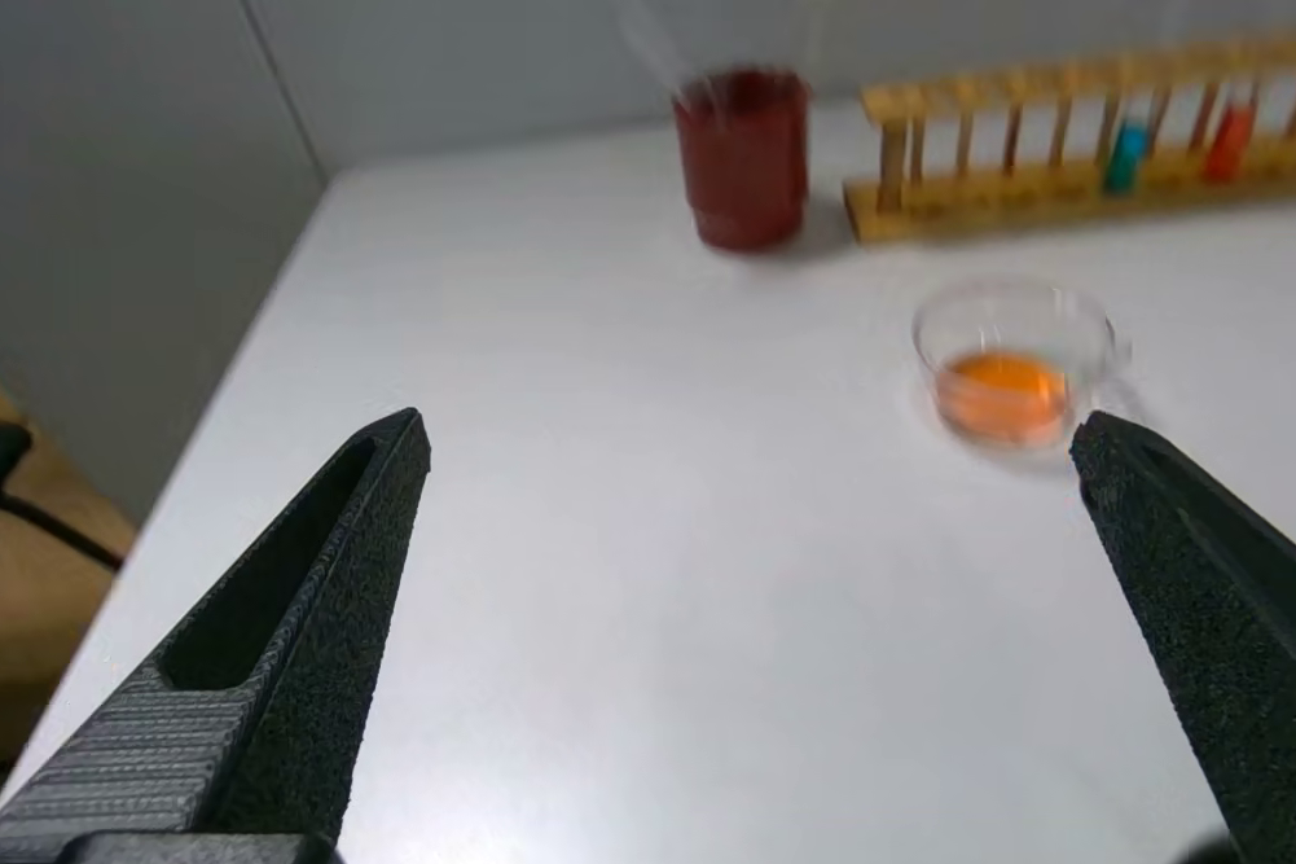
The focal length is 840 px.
* **the dark red cup at (728, 121) longest dimension:** 111 millimeters.
* **estimated depth of the dark red cup at (728, 121):** 460 millimeters.
* **the dark red cup at (728, 121) width, estimated:** 71 millimeters.
